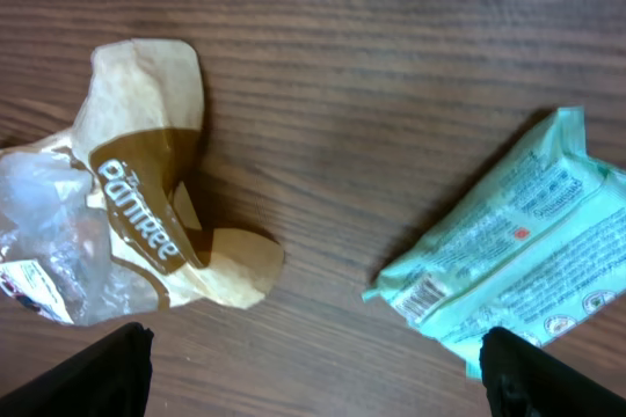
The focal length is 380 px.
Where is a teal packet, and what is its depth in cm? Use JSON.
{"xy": [562, 231], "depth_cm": 14.4}
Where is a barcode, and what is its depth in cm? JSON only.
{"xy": [426, 294], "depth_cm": 18.3}
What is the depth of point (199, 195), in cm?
21.6
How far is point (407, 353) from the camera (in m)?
0.222
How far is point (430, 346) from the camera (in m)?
0.215
